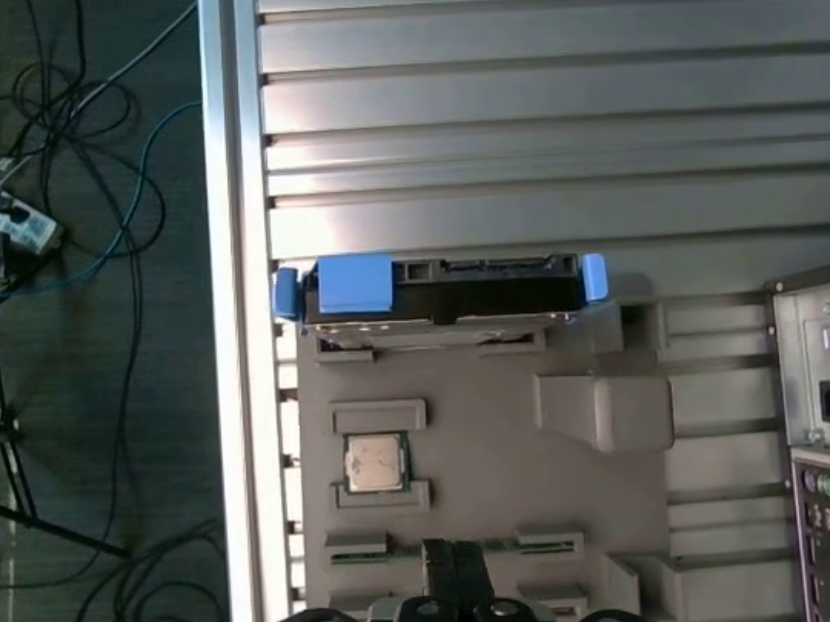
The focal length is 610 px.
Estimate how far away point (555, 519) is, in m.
0.362
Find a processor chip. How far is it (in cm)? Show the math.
Location: (374, 456)
Edge pixels: (344, 465), (404, 462)
Span in pixels = √((404 - 344)² + (465 - 462)²) = 60 px
Real span ≈ 3.5 cm
Depth = focal length · real span / span in pixels = 610 · 3.5 / 60 = 35.6 cm
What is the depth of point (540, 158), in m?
0.382
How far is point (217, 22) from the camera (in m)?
0.380
